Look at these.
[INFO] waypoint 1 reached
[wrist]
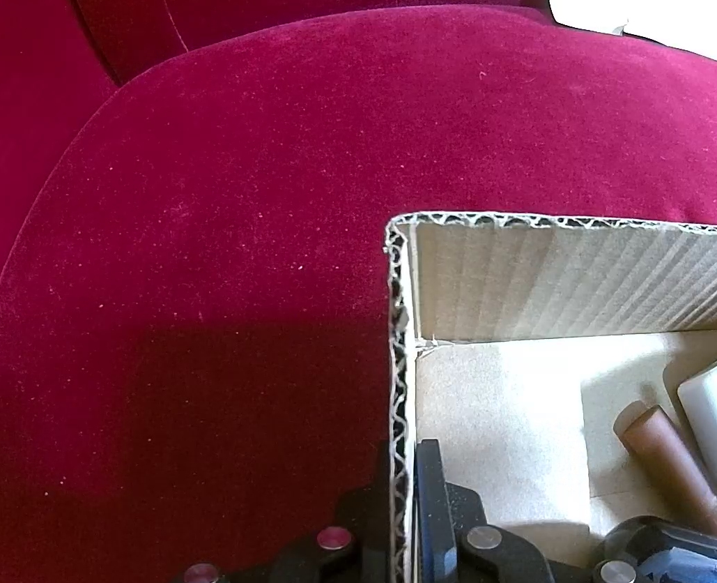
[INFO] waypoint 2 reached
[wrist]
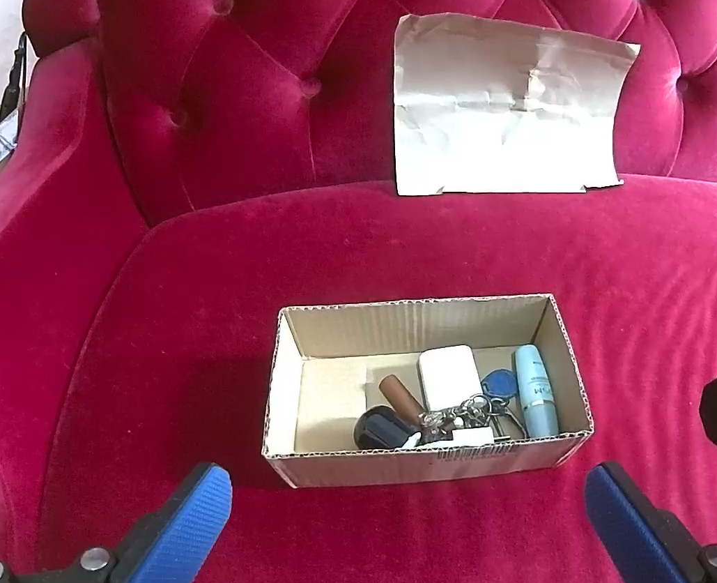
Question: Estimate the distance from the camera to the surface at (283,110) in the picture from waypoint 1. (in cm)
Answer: approx. 21.8 cm

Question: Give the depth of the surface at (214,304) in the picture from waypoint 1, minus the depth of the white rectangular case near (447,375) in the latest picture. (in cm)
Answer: -14.8 cm

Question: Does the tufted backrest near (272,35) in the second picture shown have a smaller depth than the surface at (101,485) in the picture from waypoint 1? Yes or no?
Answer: no

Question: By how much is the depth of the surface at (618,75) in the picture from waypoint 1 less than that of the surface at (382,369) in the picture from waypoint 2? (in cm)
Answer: 14.9 cm

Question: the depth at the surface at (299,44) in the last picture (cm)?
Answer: approx. 45.9 cm

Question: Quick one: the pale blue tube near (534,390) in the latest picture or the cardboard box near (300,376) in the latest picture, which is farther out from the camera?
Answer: the cardboard box

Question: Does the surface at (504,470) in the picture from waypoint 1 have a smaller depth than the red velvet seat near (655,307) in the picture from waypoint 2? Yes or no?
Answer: yes

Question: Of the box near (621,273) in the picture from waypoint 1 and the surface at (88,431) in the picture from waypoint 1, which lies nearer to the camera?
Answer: the box near (621,273) in the picture from waypoint 1

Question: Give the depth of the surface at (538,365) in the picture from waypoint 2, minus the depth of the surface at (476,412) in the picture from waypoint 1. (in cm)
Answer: 18.1 cm

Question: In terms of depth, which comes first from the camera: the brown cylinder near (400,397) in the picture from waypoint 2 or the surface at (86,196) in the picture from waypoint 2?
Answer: the brown cylinder near (400,397) in the picture from waypoint 2

